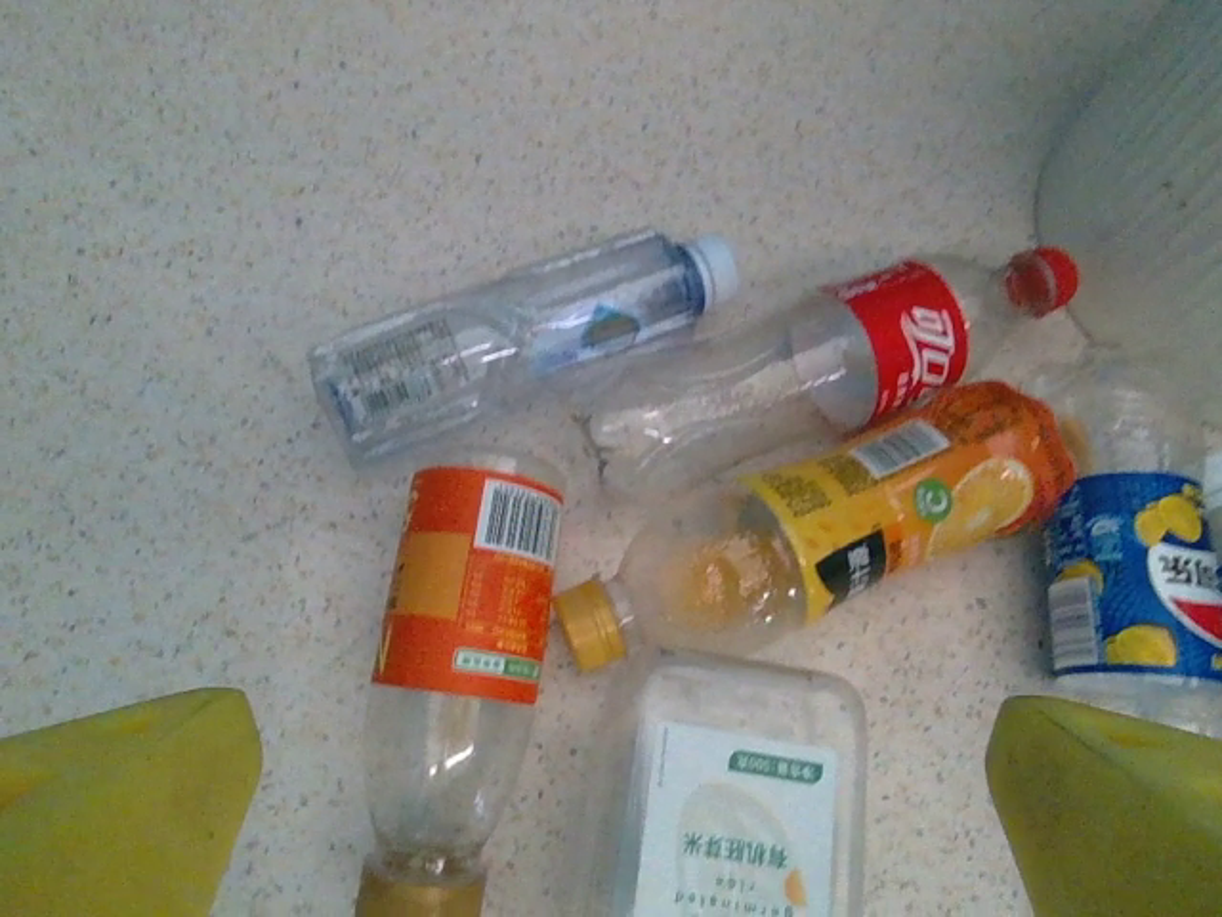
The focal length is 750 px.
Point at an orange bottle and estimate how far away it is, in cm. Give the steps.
Position in the image: (860, 526)
Edge pixels: (569, 643), (1054, 424)
Span in pixels = sqrt((1054 - 569)^2 + (643 - 424)^2) = 532 px
Physical span: about 20.2 cm
Depth = focal length * physical span / span in pixels = 750 * 20.2 / 532 = 28.5 cm
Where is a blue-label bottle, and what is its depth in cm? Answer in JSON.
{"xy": [1137, 593], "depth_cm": 26.8}
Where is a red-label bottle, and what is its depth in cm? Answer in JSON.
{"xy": [898, 344], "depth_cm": 29.4}
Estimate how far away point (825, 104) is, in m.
0.419
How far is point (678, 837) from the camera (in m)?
0.228
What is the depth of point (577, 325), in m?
0.298
